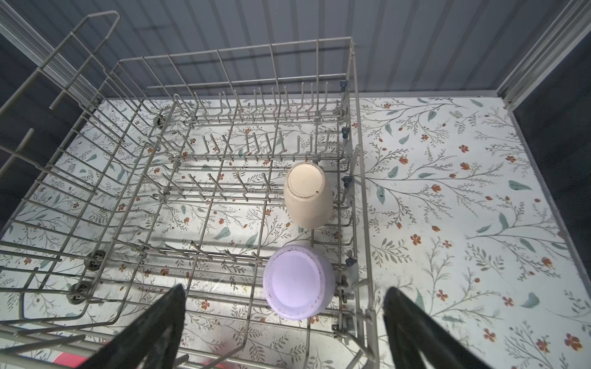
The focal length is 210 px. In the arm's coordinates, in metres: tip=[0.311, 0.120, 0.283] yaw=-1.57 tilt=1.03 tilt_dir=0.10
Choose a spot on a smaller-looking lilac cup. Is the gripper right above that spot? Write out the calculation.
Smaller-looking lilac cup: pixel (298, 275)
Going straight down, the gripper lands at: (301, 307)
Error right in the image ≈ -0.001 m
Error up in the image ≈ 0.024 m
Image right, in the arm's axes = (cos(yaw), sin(yaw)) = (cos(-1.57), sin(-1.57)) = (0.001, -1.000)
Image up, in the arm's axes = (-sin(yaw), cos(yaw)) = (1.000, 0.001)
Move = error right * image right + error up * image up = -0.001 * (0.001, -1.000) + 0.024 * (1.000, 0.001) = (0.024, 0.001) m
Target = tip + move = (0.311, 0.120) + (0.024, 0.001) = (0.335, 0.121) m
Distance to move = sqrt(0.024^2 + 0.001^2) = 0.024 m
Lined up (within 0.02 m)? 0.024 >= 0.02, so no
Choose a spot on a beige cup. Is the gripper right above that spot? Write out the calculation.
Beige cup: pixel (306, 187)
Going straight down, the gripper lands at: (301, 307)
Error right in the image ≈ 0.011 m
Error up in the image ≈ 0.122 m
Image right, in the arm's axes = (cos(yaw), sin(yaw)) = (cos(-1.57), sin(-1.57)) = (0.001, -1.000)
Image up, in the arm's axes = (-sin(yaw), cos(yaw)) = (1.000, 0.001)
Move = error right * image right + error up * image up = 0.011 * (0.001, -1.000) + 0.122 * (1.000, 0.001) = (0.122, -0.011) m
Target = tip + move = (0.311, 0.120) + (0.122, -0.011) = (0.433, 0.109) m
Distance to move = sqrt(0.122^2 + (-0.011)^2) = 0.122 m
Lined up (within 0.02 m)? 0.122 >= 0.02, so no
